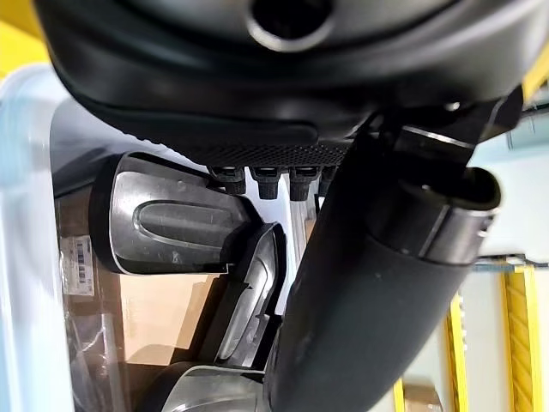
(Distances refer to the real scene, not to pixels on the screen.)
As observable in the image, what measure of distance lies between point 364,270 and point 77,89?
7.1cm

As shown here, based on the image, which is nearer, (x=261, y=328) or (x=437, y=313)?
(x=437, y=313)

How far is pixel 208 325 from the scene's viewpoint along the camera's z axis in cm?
37.3

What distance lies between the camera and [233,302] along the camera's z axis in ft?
1.222

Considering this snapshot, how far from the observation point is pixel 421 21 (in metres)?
0.043

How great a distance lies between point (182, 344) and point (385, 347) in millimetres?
336

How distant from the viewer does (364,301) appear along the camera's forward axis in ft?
0.200

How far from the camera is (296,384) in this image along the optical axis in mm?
79

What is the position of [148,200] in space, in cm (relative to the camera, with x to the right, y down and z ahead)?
(-15.3, -1.8, 28.9)

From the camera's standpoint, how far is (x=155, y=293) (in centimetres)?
30.9

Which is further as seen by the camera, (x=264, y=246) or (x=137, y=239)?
(x=264, y=246)

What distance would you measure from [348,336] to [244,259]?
35.8 cm

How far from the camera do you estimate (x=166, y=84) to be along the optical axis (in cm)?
5.0

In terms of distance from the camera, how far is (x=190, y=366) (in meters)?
0.278

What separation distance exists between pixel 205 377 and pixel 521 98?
0.343 metres

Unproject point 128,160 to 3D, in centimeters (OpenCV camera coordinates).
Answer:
(-16.2, -5.7, 26.6)

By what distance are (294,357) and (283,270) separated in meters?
0.428

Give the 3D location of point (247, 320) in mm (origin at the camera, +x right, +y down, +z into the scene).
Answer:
(-60, 156, 393)

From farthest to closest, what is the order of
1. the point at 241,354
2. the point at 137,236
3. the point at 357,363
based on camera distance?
the point at 241,354, the point at 137,236, the point at 357,363

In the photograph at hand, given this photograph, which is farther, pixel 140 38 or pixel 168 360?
pixel 168 360

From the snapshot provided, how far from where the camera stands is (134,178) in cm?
27.4

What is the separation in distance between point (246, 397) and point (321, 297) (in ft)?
1.168

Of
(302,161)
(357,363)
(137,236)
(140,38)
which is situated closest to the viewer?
(140,38)
